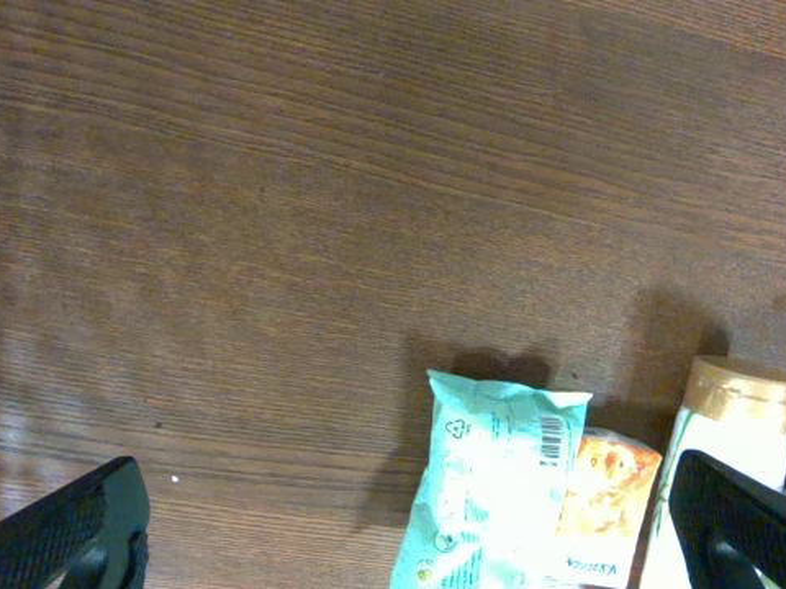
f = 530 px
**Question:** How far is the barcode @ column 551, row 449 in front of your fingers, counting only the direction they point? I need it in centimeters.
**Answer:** 12.2cm

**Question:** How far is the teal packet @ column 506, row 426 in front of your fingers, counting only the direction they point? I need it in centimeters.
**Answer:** 12.5cm

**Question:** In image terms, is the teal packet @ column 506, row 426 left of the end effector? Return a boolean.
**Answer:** false

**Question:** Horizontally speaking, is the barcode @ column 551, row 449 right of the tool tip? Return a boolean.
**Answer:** true

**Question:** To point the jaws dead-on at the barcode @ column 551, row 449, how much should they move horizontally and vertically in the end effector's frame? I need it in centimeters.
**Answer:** 6.5cm to the right, 10.2cm down

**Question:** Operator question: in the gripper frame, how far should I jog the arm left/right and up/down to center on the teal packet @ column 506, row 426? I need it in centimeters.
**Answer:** 4.4cm to the right, 9.1cm down

